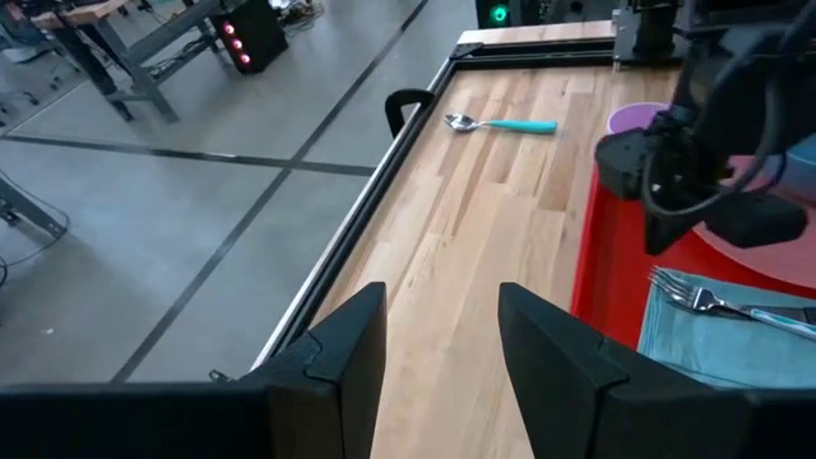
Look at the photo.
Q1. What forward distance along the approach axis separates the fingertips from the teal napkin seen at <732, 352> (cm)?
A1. 22.2 centimeters or so.

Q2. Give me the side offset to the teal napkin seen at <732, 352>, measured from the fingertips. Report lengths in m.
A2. About 0.287 meters right.

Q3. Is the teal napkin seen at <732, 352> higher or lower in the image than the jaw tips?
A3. In the image, the teal napkin seen at <732, 352> appears lower than the jaw tips.

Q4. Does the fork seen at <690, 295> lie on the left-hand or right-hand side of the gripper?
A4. Easy: right.

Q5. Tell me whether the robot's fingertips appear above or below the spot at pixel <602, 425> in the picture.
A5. In the picture, the robot's fingertips are above the spot at pixel <602, 425>.

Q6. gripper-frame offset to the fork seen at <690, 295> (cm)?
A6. The gripper should go 27.7 centimeters right, 14.9 centimeters down and 27.8 centimeters forward.

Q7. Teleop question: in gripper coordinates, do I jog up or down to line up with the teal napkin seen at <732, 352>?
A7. Move down.

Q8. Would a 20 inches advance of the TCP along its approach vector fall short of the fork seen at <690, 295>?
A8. no

